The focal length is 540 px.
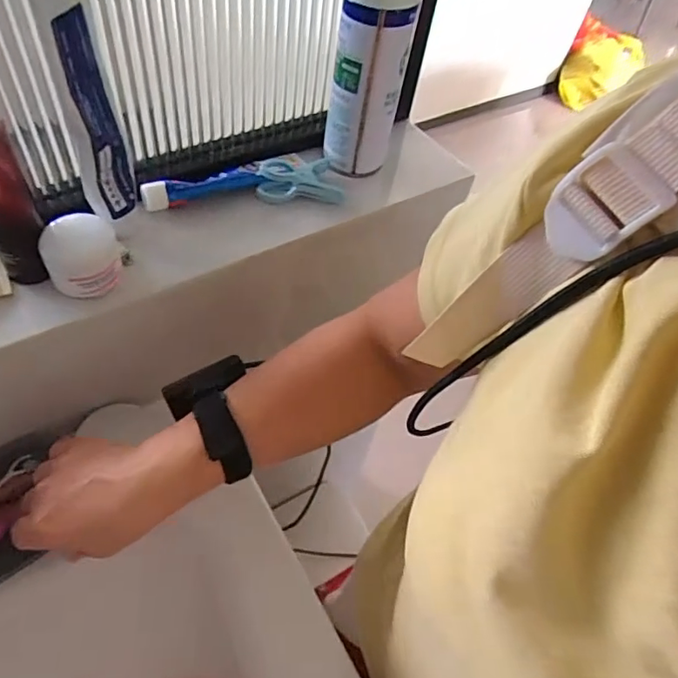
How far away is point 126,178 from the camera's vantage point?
43.1 cm

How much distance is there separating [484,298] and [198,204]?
0.327 m

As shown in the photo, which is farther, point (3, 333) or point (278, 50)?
point (278, 50)

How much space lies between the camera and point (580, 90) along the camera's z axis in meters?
2.037

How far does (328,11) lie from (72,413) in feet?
1.867

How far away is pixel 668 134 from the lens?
0.196m

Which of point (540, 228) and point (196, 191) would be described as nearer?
point (540, 228)

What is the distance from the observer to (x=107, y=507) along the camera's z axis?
1.224 feet

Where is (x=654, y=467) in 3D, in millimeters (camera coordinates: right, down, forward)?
(102, 41, 192)

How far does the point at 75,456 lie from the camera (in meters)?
0.392

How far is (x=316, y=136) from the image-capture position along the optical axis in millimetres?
545

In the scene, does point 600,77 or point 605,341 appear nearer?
point 605,341

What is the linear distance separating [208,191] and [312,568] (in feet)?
2.369

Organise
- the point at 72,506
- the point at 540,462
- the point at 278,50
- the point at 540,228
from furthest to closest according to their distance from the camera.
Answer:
the point at 278,50 → the point at 72,506 → the point at 540,228 → the point at 540,462

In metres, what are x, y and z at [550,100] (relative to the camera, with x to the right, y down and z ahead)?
(0.831, -0.952, 2.173)

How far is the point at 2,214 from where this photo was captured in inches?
14.21

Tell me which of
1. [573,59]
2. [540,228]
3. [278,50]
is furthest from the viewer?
[573,59]

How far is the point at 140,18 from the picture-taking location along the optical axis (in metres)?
0.440

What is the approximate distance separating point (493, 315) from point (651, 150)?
0.090m

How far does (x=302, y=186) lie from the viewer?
503 mm

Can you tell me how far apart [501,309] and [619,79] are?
7.660ft

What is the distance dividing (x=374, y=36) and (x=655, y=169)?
310 mm

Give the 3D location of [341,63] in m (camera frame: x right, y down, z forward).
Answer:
(0.002, -0.242, 0.459)
